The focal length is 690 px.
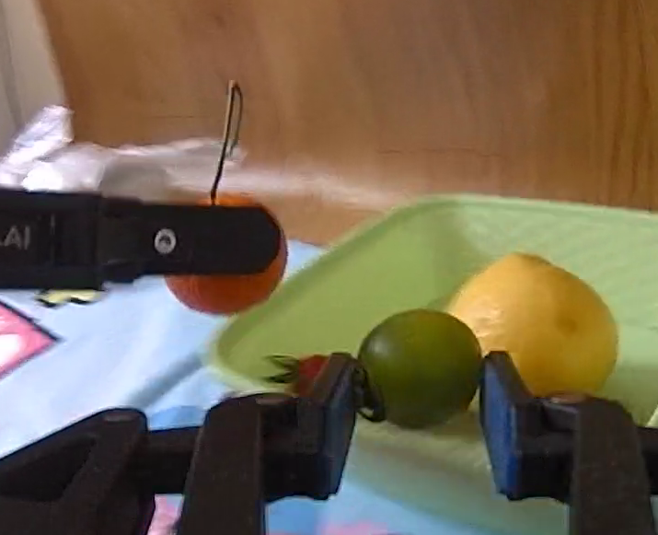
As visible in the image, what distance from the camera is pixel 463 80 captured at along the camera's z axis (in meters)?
0.381

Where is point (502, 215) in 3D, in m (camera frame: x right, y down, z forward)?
(0.087, -0.026, 0.338)

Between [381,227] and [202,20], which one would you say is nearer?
[381,227]

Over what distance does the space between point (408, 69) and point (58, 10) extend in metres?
0.412

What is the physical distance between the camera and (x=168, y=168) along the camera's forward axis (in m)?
0.502

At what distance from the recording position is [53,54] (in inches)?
26.12

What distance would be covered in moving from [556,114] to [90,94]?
0.482 metres

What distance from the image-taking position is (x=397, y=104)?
0.420m

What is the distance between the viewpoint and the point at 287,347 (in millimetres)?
293

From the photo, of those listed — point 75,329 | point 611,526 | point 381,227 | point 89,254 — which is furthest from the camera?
point 75,329

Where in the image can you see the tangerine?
[225, 289]

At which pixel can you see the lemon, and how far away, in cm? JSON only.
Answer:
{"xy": [538, 321], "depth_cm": 22.4}

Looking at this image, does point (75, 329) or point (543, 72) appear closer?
point (543, 72)

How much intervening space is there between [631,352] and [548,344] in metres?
0.087

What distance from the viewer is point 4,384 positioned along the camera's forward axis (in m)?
0.370

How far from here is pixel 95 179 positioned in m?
0.476

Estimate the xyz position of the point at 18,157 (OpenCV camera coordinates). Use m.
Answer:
(-0.263, -0.086, 0.531)

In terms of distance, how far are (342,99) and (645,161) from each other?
20.1 cm

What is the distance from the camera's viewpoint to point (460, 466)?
0.184 meters
